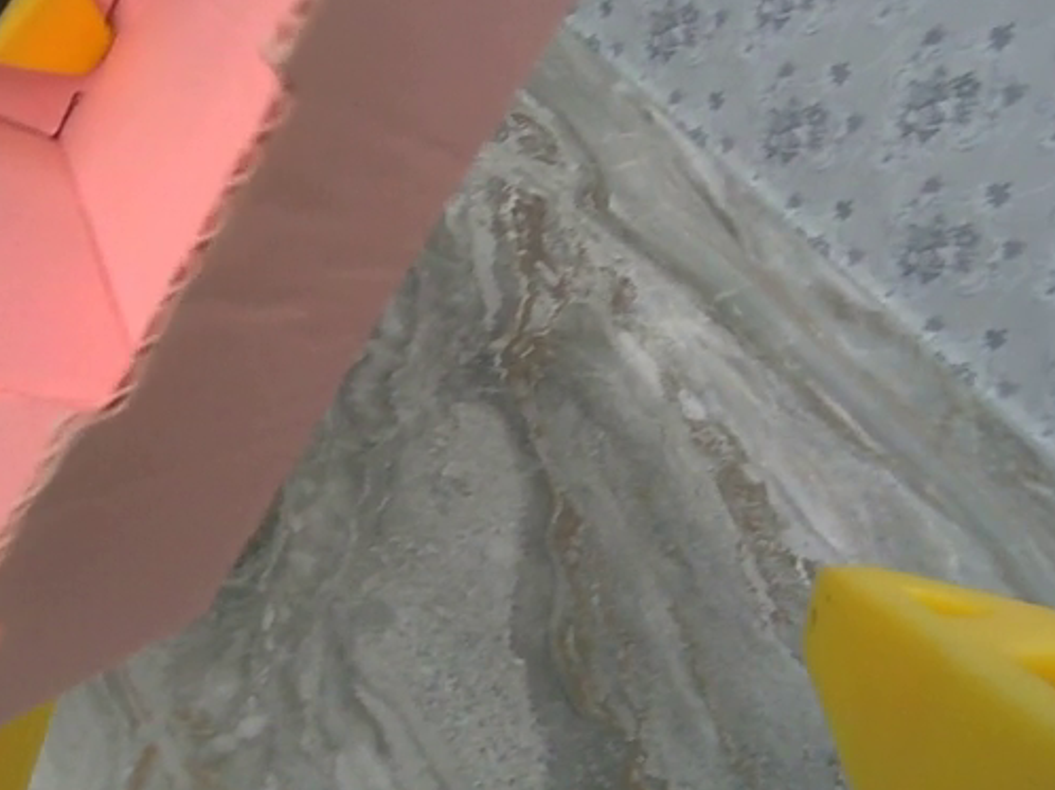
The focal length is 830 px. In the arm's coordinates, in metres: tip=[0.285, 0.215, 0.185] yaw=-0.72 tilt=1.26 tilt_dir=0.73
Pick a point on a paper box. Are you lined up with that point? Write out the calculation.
Paper box: pixel (113, 280)
Spot straight below the gripper: below the picture
Error right in the picture ≈ -0.055 m
Error up in the picture ≈ 0.108 m
Picture right, in the arm's axes = (cos(yaw), sin(yaw)) = (cos(-0.72), sin(-0.72)) = (0.752, -0.659)
Picture up, in the arm's axes = (-sin(yaw), cos(yaw)) = (0.659, 0.752)
Move = error right × picture right + error up × picture up = -0.055 × (0.752, -0.659) + 0.108 × (0.659, 0.752) = (0.030, 0.117) m
New position = tip + move = (0.285, 0.215) + (0.030, 0.117) = (0.315, 0.332) m
Distance to move = √(0.030² + 0.117²) = 0.121 m
Lined up (within 0.02 m)? 0.121 ≥ 0.02, so no
